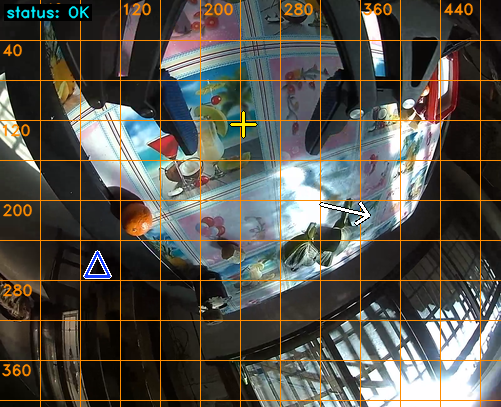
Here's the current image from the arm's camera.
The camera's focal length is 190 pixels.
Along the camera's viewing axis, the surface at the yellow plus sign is 0.185 m out.
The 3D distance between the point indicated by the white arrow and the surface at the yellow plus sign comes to 0.408 m.
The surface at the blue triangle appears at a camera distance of 1.099 m.
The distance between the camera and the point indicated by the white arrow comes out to 0.429 m.
